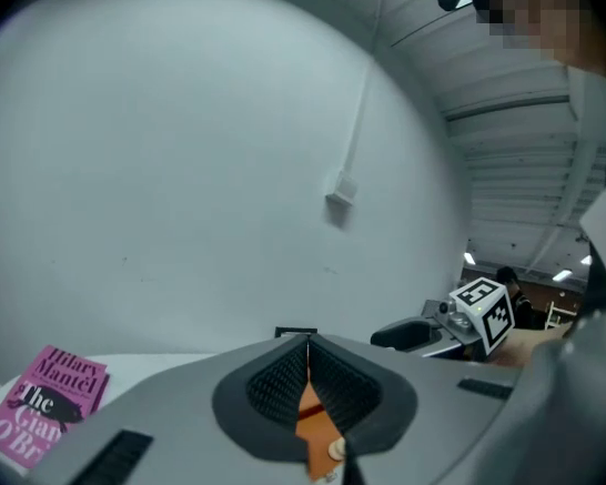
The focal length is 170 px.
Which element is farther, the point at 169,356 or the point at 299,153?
the point at 299,153

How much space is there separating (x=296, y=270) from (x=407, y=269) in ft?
2.16

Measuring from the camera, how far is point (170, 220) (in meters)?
0.33

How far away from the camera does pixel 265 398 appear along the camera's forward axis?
0.06 metres

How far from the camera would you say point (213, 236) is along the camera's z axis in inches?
15.14

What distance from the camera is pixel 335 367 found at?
0.239ft

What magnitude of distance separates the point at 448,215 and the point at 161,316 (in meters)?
1.73

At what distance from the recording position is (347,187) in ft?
1.65

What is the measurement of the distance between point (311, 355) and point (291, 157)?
0.49 metres

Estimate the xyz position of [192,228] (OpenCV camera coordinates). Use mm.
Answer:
(-264, -38, 360)

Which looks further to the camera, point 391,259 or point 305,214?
point 391,259

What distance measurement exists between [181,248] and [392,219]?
2.552 ft

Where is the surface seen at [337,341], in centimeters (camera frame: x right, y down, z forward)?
(2.2, 6.3, 9.5)

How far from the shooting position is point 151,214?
312mm

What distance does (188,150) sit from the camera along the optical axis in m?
0.34

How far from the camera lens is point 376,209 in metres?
0.64

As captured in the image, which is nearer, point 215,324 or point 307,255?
point 215,324
